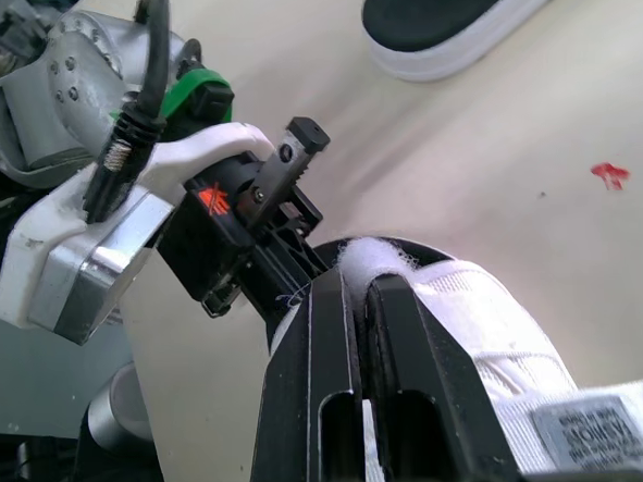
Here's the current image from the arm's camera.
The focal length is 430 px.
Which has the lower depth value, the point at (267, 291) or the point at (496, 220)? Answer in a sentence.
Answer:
That's the point at (267, 291).
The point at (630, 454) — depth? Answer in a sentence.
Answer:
It's 91 millimetres away.
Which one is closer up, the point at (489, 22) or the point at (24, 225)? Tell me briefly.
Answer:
Looks like the point at (24, 225).
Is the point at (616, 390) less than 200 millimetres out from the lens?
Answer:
yes
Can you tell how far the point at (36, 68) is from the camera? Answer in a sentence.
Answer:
The camera is 190 millimetres from the point at (36, 68).
